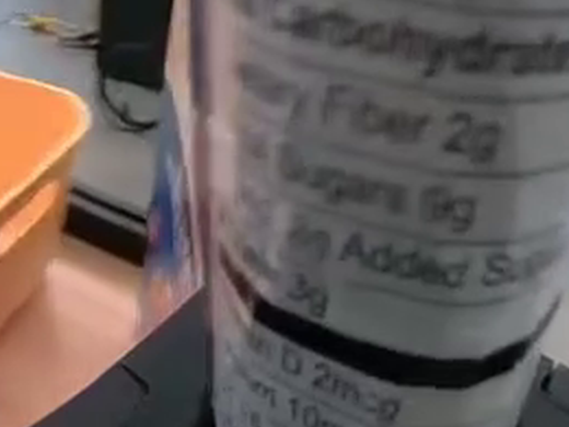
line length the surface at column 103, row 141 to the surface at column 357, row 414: 221 centimeters
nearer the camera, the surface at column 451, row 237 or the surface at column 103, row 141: The surface at column 451, row 237
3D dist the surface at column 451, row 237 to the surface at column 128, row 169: 208 centimeters
